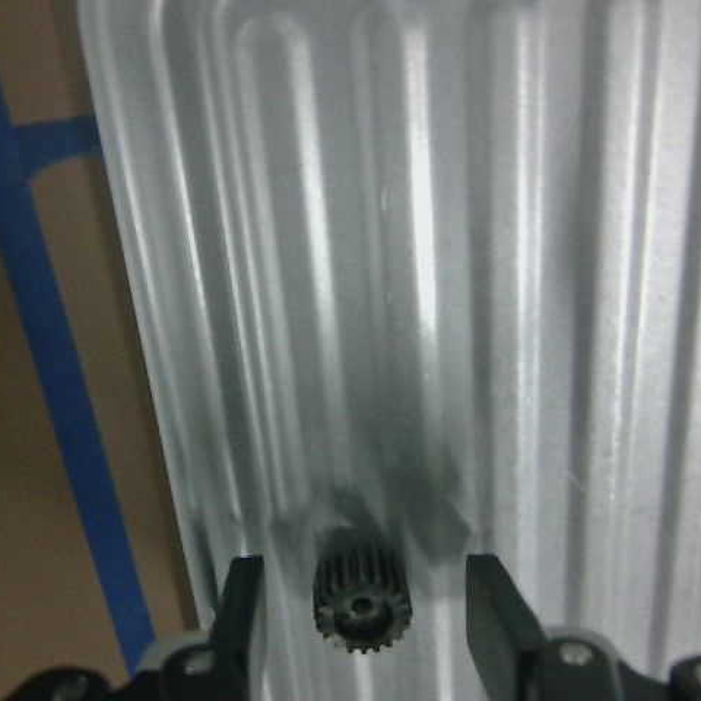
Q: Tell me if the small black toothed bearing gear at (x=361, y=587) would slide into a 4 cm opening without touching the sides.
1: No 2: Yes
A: 2: Yes
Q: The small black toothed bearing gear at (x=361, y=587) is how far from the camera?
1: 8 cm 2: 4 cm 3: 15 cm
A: 3: 15 cm
